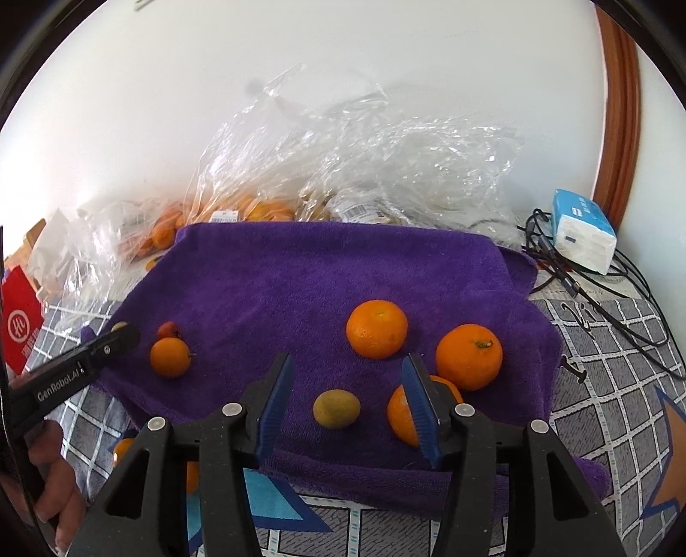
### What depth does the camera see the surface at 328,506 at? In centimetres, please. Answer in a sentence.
Its depth is about 10.7 centimetres.

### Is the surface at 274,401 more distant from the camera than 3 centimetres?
yep

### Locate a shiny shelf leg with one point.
This image doesn't seem to have a shiny shelf leg in it.

